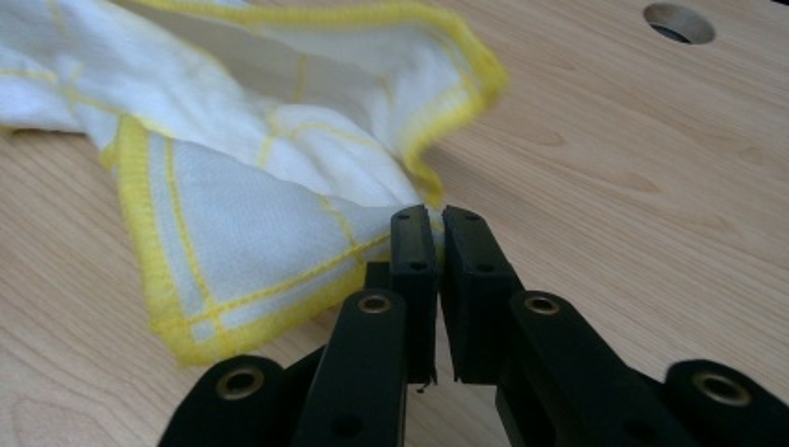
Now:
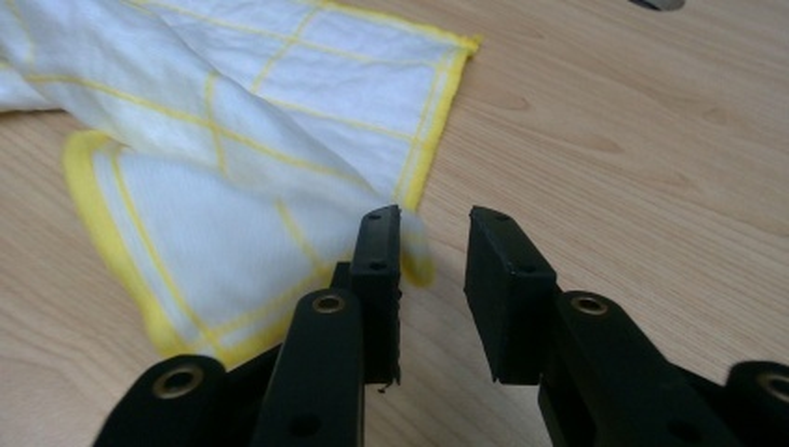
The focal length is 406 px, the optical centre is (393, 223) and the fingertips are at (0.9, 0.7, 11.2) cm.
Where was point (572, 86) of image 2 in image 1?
[606, 121]
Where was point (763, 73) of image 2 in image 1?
out of view
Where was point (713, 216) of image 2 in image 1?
[755, 263]
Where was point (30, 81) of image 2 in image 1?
[66, 97]
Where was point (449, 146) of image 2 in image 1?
[484, 182]
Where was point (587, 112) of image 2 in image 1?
[621, 149]
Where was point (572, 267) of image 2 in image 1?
[612, 314]
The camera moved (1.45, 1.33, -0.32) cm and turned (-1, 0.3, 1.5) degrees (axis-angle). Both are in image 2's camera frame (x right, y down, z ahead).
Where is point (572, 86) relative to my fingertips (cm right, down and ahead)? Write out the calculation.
In image 1: (606, 121)
Lens distortion: small
Without the rotation = (606, 121) rotated by (1, -0.3, -1.5) degrees = (601, 108)
Disparity in x = 601 − 572 = 29 px
Pixels from centre = 601 − 393 = 208 px
Depth = (focal length × move right − pixels from centre × move ahead) / disparity = (406 × 1.45 − 208 × (-0.32)) / 29 = (588.7 − (-66.56)) / 29 = 655.26 / 29 = 22.6 cm
Right of the camera = (x − centre x) × depth / focal length = (572 − 393) × 22.6 / 406 = 10.0 cm
Down from the camera = (y − centre y) × depth / focal length = (86 − 223) × 22.6 / 406 = -7.6 cm
Offset = (right, down, depth) − fingertips = (10.0, -7.6, 22.6) − (0.9, 0.7, 11.2) = (9.1, -8.3, 11.4) cm
Between the fingers? no
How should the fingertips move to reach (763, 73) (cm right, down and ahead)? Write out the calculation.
In image 1: out of view, so can't triangulate
Depth by eye ≈ 24.4 cm
Right of the camera ≈ 22.4 cm
Down from the camera ≈ -9.1 cm
Offset = (right, down, depth) − fingertips = (22.4, -9.1, 24.4) − (0.9, 0.7, 11.2) = (21.5, -9.8, 13.2) cm
Between the fingers? no
